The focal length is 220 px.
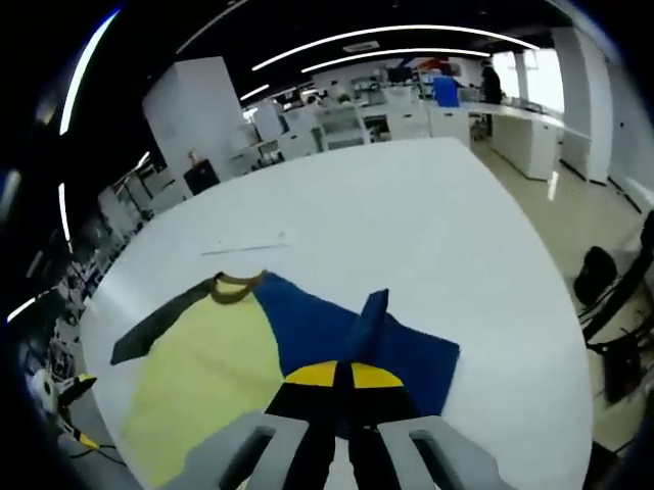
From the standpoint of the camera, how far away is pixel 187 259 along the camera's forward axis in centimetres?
50.0

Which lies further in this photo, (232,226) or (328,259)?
(232,226)

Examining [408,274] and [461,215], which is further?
[461,215]

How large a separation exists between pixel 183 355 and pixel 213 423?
13.8 cm

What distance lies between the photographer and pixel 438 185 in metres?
0.419

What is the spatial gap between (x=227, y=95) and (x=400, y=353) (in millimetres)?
3767

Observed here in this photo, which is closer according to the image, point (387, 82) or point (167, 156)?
point (167, 156)

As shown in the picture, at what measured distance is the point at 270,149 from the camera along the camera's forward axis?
261.9 cm

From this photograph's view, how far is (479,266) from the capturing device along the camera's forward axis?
0.810ft

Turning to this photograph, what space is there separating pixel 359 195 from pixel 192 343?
442 mm

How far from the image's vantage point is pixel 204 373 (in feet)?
0.764

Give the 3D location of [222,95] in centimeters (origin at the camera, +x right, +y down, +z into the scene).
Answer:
(-173.8, -248.9, 213.5)

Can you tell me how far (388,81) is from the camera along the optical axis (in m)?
4.343

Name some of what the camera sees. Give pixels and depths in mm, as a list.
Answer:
- thin strip (245, 248): 435 mm

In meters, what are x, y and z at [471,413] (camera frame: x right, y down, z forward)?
(0.120, 0.138, 0.134)

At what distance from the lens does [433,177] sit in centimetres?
45.4

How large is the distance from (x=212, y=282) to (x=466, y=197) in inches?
20.75

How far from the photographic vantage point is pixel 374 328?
0.124 meters
